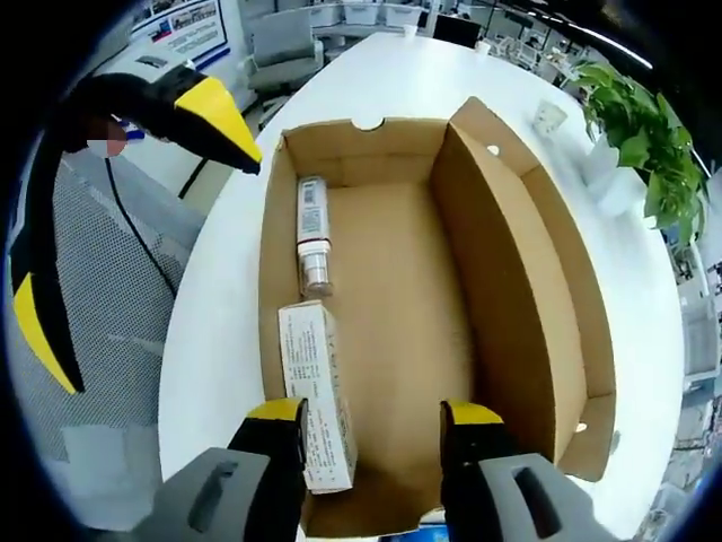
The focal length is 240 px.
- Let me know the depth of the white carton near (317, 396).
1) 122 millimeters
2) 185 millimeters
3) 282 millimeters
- 1
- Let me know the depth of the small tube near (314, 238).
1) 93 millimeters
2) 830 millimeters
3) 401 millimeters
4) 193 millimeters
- 4
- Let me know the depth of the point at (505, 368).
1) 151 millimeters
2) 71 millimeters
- 1
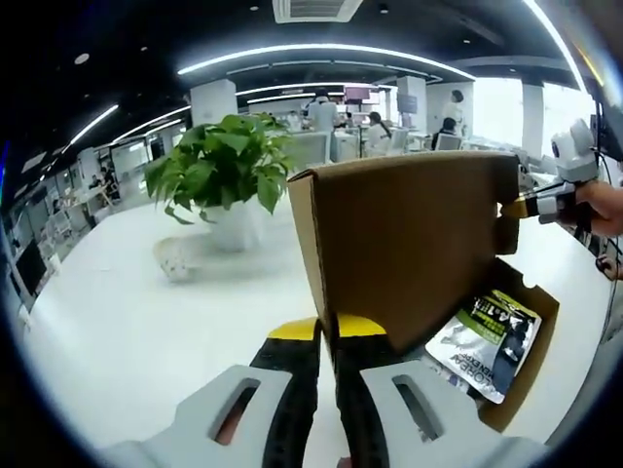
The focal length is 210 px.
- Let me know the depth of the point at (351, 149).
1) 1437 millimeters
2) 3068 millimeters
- 2
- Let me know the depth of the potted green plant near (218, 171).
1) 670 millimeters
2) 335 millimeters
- 2
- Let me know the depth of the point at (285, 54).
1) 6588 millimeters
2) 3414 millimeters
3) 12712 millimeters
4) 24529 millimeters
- 2
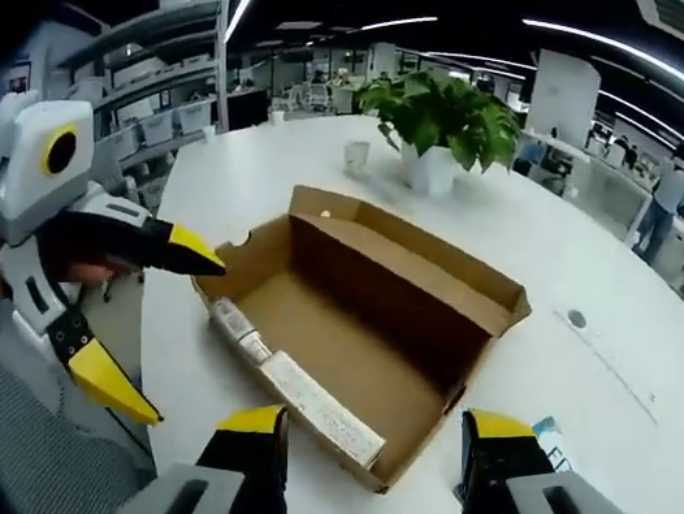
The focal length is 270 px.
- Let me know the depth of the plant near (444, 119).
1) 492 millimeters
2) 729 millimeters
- 1
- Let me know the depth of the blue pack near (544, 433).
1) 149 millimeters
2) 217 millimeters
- 1
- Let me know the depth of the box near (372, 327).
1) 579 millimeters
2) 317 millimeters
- 2
